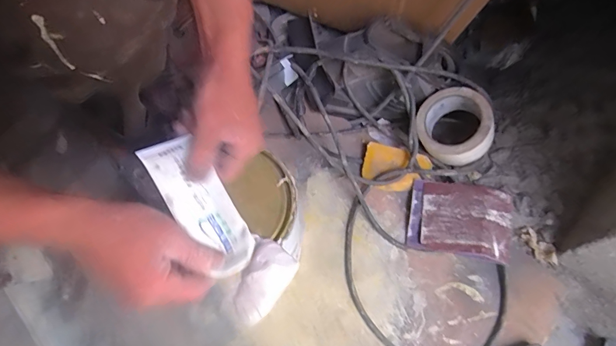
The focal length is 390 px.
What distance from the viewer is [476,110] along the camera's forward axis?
1.851ft

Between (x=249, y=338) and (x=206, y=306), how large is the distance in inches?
2.82

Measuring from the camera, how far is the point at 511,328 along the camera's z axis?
50.8 cm

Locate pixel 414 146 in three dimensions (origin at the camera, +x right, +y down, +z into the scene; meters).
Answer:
(0.161, -0.040, 0.594)

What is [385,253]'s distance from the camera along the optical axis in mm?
556

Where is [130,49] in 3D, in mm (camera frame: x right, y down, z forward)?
(-130, -91, 288)

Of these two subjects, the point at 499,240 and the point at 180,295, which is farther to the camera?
the point at 499,240

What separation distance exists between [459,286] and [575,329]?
155 mm

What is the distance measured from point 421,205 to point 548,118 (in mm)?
238

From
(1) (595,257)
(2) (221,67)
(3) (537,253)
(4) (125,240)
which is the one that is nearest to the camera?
(4) (125,240)

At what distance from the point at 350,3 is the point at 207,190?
40.8 cm

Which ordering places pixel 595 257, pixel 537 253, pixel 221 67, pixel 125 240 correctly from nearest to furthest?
pixel 125 240 → pixel 221 67 → pixel 595 257 → pixel 537 253

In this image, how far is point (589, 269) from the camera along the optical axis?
523mm

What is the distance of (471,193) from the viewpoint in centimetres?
56.8

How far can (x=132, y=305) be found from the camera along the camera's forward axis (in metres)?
0.29

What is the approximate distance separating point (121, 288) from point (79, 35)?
0.18 metres

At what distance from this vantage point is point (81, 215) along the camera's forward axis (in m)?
0.28

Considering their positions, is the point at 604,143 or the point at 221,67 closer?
the point at 221,67

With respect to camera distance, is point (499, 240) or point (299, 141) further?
point (299, 141)

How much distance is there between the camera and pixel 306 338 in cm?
50.7

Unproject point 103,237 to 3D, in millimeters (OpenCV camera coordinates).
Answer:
(-148, 47, 283)

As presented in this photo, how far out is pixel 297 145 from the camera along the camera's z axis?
2.069ft

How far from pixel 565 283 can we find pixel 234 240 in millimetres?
474
